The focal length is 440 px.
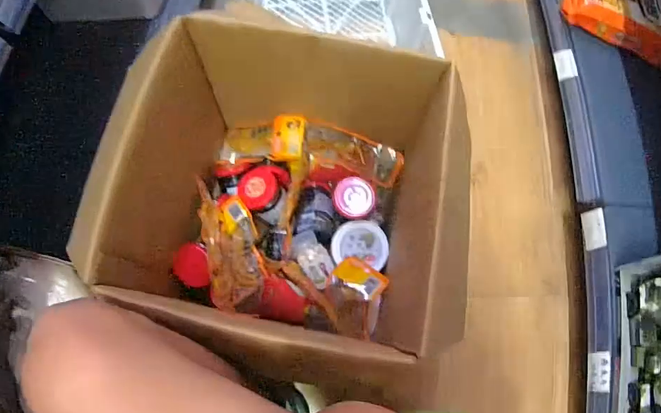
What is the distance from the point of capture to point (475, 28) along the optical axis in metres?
0.918

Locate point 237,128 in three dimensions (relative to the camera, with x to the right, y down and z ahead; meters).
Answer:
(-0.165, -0.134, 0.745)

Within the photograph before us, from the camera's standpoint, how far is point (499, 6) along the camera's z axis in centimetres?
93.8

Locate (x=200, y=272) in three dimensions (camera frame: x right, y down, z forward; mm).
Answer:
(-179, 92, 574)

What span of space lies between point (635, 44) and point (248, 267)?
871mm

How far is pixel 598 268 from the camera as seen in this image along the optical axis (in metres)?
0.644

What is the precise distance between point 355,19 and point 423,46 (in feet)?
0.737

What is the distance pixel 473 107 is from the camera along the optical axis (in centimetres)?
87.1

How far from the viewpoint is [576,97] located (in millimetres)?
723

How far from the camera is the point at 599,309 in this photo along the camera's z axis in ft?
2.060

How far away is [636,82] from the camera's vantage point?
27.79 inches

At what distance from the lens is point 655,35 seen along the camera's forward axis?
70.1cm

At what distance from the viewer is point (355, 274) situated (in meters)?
0.590

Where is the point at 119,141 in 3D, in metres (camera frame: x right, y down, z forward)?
(-0.230, -0.065, 0.427)
